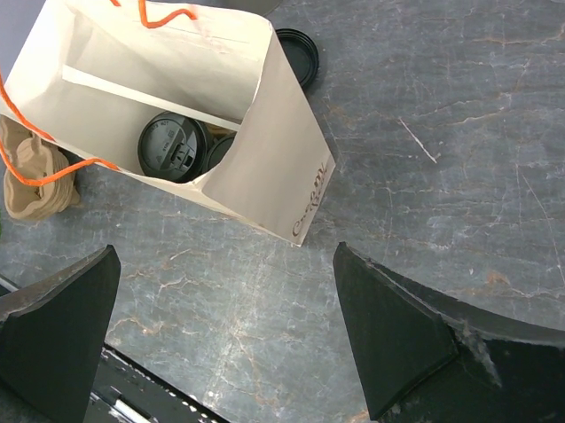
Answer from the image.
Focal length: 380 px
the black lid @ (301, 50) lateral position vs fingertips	right: 96 millimeters
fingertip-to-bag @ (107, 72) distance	304 millimeters
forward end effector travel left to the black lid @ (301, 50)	404 millimeters
